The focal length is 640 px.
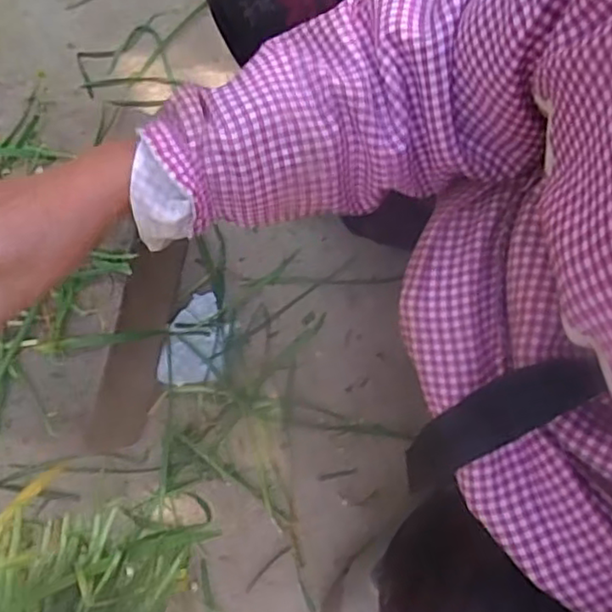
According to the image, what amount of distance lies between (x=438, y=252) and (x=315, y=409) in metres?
0.379

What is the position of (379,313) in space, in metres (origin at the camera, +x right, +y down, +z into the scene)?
(0.083, 0.007, 0.732)

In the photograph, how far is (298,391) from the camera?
72.9cm

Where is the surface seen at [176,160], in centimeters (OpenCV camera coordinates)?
(-6.9, -7.8, 33.1)

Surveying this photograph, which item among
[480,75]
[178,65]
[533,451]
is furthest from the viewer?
[178,65]

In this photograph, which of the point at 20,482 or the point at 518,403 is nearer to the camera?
the point at 518,403

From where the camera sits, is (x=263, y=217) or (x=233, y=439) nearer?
(x=263, y=217)

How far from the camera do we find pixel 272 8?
0.378 metres

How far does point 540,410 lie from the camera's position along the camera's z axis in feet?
1.054

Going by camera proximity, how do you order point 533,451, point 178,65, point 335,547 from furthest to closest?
point 178,65, point 335,547, point 533,451

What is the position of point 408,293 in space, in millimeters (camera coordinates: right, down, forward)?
(61, -8, 385)

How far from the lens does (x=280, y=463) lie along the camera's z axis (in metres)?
0.720

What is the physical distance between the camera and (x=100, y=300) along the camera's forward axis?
521 mm

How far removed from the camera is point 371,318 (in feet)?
2.402

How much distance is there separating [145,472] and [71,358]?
249 mm

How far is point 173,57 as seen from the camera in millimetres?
792

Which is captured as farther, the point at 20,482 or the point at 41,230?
the point at 20,482

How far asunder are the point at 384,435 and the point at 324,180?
41.6cm

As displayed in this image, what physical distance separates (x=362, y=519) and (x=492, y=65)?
0.530 meters

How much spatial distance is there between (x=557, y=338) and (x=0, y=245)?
0.290 m

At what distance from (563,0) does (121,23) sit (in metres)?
0.686

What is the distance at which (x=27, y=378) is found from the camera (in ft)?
1.675

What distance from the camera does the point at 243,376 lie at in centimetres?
72.1
